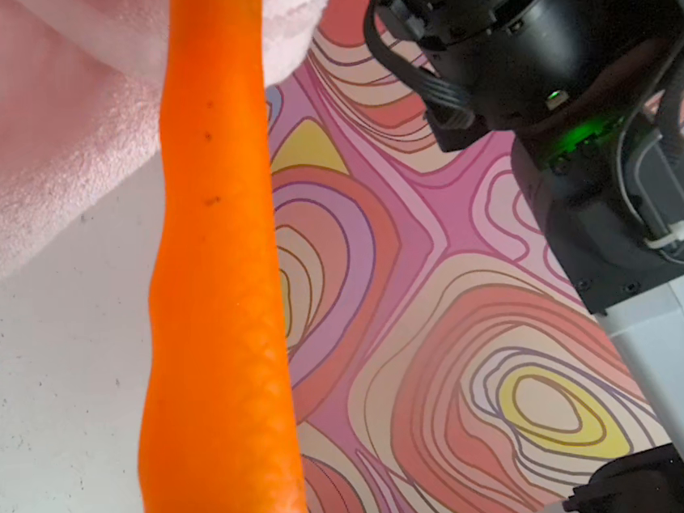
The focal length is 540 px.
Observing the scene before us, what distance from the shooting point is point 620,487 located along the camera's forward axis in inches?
14.38

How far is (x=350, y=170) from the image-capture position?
77.2cm

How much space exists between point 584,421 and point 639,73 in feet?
1.956

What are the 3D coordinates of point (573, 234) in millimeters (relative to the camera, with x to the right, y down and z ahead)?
(87, -7, 243)

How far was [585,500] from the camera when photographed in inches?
14.86

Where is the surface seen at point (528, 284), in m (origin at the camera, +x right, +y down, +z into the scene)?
(0.216, 0.034, 0.736)

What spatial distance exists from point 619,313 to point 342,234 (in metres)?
0.522

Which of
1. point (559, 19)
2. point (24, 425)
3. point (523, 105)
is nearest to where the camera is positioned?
point (559, 19)

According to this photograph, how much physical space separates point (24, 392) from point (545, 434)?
62.6cm

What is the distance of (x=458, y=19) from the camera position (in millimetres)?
203

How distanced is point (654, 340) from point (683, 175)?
74 mm

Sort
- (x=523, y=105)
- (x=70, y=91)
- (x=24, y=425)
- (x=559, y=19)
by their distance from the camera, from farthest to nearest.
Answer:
1. (x=24, y=425)
2. (x=523, y=105)
3. (x=559, y=19)
4. (x=70, y=91)

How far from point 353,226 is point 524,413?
0.307 metres

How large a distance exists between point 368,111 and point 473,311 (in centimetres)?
28.2

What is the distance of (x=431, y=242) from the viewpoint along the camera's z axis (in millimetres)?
751

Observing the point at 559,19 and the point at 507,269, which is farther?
the point at 507,269

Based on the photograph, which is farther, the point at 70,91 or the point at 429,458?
the point at 429,458

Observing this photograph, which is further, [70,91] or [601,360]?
[601,360]

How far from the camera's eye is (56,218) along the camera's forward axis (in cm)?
16.1

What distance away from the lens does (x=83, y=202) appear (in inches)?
6.44

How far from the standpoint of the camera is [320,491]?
2.598ft

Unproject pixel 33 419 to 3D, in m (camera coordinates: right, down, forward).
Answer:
(-0.210, 0.105, 0.331)

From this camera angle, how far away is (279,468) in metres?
0.091
